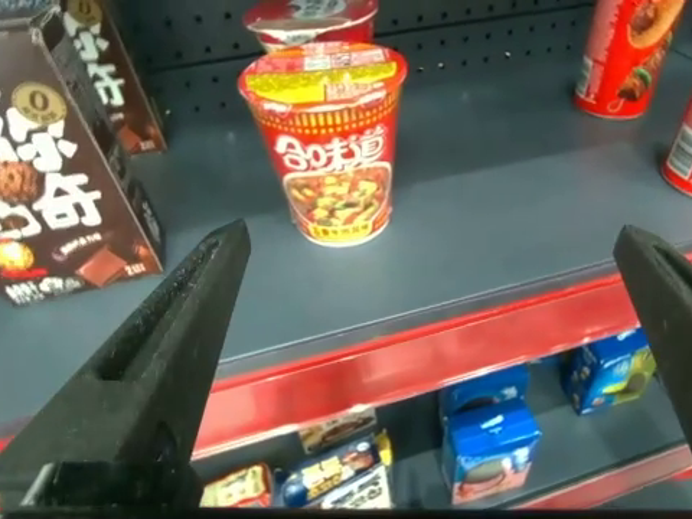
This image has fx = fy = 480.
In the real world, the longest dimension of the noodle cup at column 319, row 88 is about 12.1 cm.
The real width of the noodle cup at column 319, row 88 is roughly 7.4 cm.
